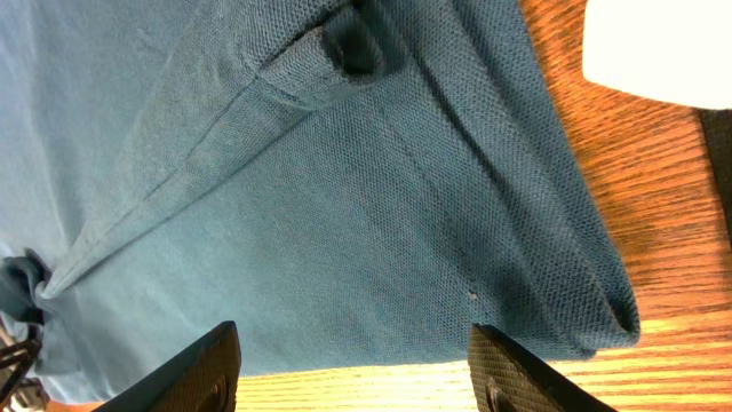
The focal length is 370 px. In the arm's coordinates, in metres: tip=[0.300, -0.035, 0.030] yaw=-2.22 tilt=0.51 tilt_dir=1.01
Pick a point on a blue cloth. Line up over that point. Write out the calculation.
Blue cloth: at (288, 166)
Spot straight below the gripper: (414, 269)
Gap right in the image: about -0.052 m
Gap up in the image: about 0.024 m
Image right, in the arm's axes = (cos(yaw), sin(yaw)) = (cos(-2.22), sin(-2.22)) = (-0.605, -0.797)
Image up, in the arm's axes = (-sin(yaw), cos(yaw)) = (0.797, -0.605)
Move = gap right * image right + gap up * image up = -0.052 * (-0.605, -0.797) + 0.024 * (0.797, -0.605) = (0.051, 0.027) m
New position = tip + move = (0.300, -0.035) + (0.051, 0.027) = (0.351, -0.008) m
Distance to move = sqrt(0.051^2 + 0.027^2) = 0.058 m
Lined up to begin with (within 0.02 m)? 0.058 >= 0.02, so no
